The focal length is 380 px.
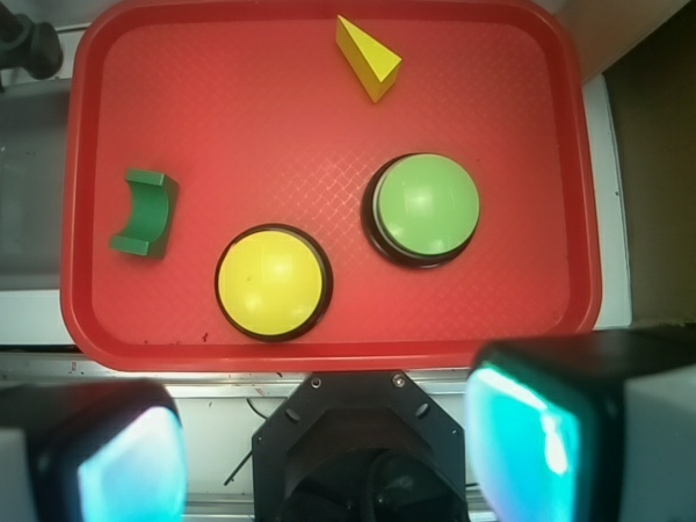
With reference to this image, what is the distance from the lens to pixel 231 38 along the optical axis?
315 millimetres

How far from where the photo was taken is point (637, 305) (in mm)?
333

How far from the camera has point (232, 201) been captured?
0.304 meters

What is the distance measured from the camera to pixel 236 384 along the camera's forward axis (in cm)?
29.8

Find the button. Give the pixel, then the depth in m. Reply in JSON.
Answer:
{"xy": [426, 209], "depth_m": 0.278}

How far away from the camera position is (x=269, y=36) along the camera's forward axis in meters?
0.318

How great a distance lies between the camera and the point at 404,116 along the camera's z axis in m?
0.320

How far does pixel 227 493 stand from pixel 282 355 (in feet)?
0.414

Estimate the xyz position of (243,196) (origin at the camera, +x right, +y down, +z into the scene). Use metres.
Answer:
(-0.084, -0.052, 0.304)

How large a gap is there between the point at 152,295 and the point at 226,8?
24.5cm

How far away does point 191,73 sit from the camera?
311 mm

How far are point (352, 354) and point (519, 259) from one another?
0.158 m

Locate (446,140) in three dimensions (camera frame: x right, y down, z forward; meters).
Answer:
(0.082, -0.100, 0.321)

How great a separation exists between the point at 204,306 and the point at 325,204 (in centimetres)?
12.5

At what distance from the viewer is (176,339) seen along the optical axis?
29.1 centimetres
